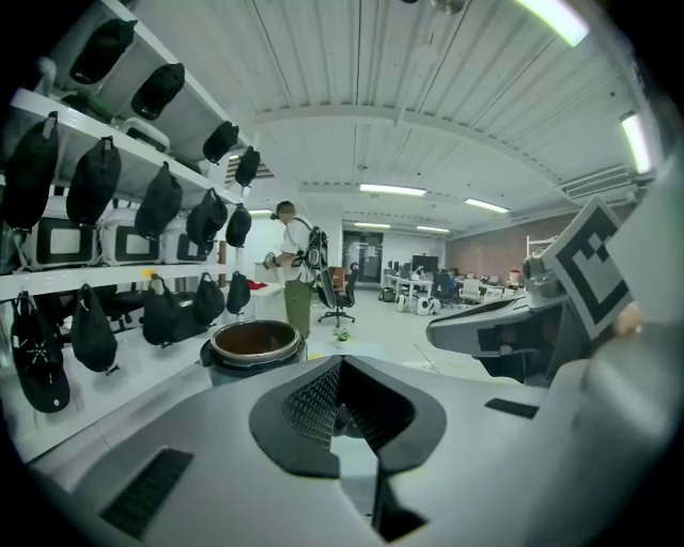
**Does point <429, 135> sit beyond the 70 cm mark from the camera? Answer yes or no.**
Yes

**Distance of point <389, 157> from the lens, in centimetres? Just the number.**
228.3

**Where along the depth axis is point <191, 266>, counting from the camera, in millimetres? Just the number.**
582

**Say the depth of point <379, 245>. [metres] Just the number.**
5.069

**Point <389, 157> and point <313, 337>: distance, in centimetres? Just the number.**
311.7

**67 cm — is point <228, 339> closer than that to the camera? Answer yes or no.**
Yes

